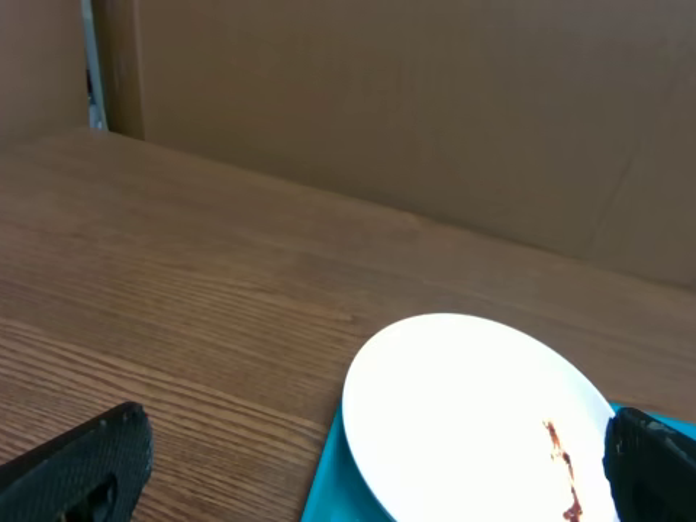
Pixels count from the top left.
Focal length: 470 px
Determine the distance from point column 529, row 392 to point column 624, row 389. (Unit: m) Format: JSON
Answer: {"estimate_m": 0.113}
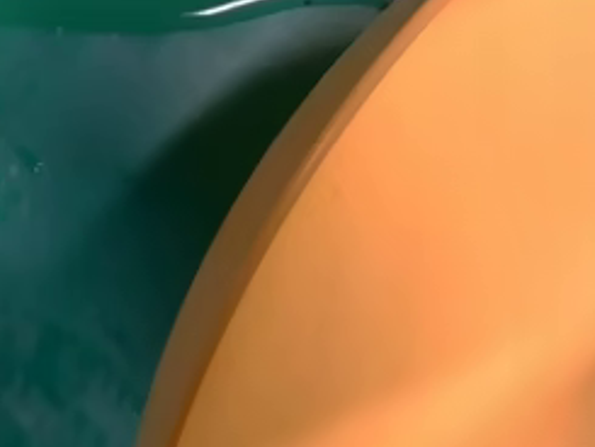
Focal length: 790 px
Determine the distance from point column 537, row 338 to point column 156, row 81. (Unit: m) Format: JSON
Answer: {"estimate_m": 0.090}
